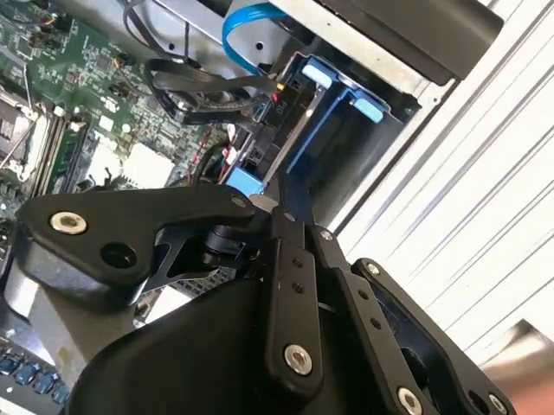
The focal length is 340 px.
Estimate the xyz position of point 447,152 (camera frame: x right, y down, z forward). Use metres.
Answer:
(0.169, -0.052, 0.334)

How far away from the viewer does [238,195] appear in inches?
4.69

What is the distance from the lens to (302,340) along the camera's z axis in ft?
0.23

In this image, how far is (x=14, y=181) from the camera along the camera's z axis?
393 mm

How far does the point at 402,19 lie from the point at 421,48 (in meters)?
0.01

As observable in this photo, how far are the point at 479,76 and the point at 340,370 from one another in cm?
32.0

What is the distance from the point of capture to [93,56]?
0.33 meters

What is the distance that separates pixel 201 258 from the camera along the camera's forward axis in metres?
0.11

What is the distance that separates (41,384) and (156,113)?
0.30 m

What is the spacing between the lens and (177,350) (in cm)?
6.5

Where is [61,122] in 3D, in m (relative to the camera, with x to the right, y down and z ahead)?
(-0.217, -0.085, 0.345)

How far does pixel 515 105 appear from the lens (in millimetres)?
307

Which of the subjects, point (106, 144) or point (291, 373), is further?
point (106, 144)

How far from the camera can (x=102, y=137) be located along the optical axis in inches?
14.07

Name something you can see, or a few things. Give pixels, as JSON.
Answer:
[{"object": "blue cable", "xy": [228, 32]}]

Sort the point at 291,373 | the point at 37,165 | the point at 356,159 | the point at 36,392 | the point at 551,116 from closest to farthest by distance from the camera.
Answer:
the point at 291,373 → the point at 356,159 → the point at 551,116 → the point at 36,392 → the point at 37,165

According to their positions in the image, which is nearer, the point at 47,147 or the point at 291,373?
the point at 291,373

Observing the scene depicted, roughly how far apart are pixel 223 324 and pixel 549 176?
1.232 feet
